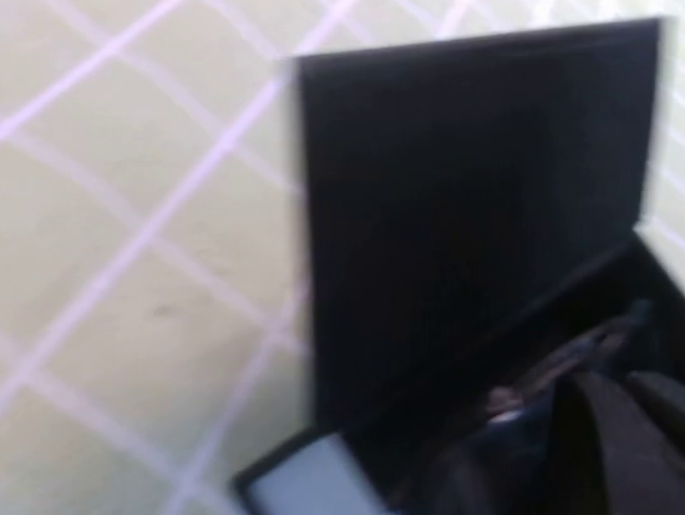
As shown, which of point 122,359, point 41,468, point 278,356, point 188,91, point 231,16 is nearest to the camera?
point 41,468

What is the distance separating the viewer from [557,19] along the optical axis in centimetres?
39.6

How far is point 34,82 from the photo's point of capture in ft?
0.605

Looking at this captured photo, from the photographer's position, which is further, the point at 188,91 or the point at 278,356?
the point at 188,91

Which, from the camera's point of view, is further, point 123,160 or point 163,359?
point 123,160

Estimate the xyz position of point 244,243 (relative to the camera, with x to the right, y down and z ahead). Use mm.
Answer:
(-26, -4, 198)

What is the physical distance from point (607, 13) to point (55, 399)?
39.7 cm

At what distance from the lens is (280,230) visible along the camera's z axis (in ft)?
0.682

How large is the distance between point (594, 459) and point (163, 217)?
0.419ft

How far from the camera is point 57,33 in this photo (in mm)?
197

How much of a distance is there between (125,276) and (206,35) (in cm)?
9.4

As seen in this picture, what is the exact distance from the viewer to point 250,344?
18.2 centimetres

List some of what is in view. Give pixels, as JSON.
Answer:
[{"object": "raised lid", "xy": [470, 198]}]

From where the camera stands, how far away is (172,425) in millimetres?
159

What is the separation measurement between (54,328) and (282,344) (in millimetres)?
55

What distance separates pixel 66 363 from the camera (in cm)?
15.3

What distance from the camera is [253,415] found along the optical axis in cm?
17.2

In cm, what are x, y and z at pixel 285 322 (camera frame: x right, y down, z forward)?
(-1.5, 1.7, 19.2)
